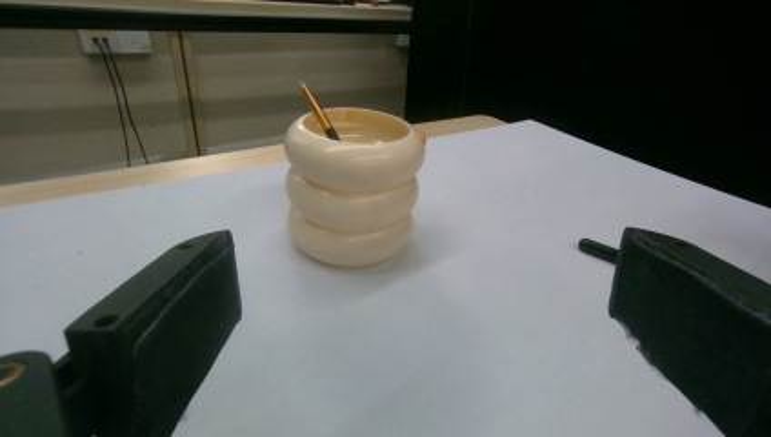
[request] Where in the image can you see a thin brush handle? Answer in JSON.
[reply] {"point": [319, 110]}
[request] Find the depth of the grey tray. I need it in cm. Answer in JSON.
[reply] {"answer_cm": null}
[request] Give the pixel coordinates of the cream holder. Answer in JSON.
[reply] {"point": [353, 188]}
